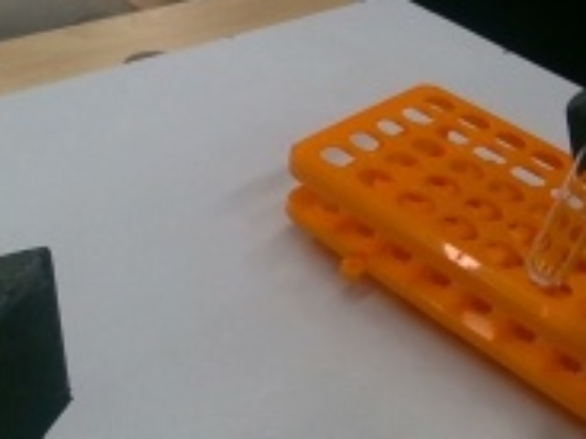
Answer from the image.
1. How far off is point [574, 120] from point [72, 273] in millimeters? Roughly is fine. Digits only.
219
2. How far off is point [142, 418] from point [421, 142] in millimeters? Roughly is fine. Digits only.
189
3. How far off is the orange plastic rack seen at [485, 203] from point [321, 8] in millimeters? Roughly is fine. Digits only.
382
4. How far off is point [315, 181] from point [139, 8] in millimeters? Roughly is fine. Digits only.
2003
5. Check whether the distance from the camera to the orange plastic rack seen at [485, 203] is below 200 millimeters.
No.
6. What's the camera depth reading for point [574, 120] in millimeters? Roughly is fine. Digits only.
204
